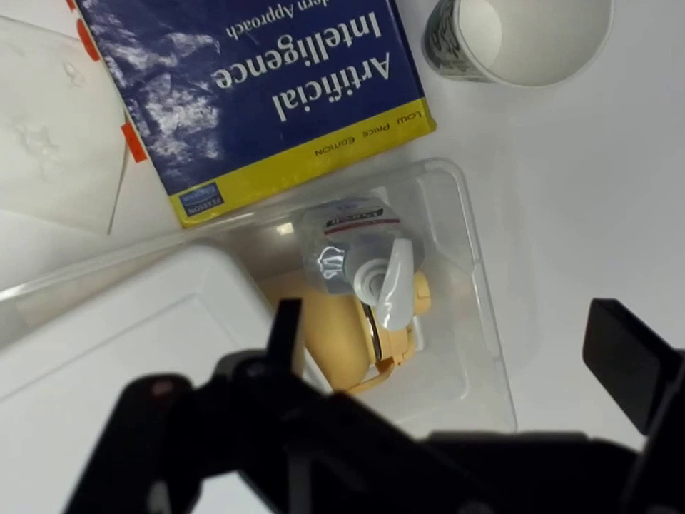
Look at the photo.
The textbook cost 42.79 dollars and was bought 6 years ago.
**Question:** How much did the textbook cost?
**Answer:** The textbook cost 42.79 dollars.

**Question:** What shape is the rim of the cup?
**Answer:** The rim of the cup is round.

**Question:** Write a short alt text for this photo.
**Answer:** A robot gripper's view of a clear plastic bin holding a pump bottle, beside a textbook and a cup on a white table.

**Question:** Who's closer to the camera, the point at (276, 103) or the flat white plastic lid @ (90, 357)?
**Answer:** The flat white plastic lid @ (90, 357)

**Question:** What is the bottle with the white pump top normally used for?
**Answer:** Dispensing liquid, such as soap or sanitizer

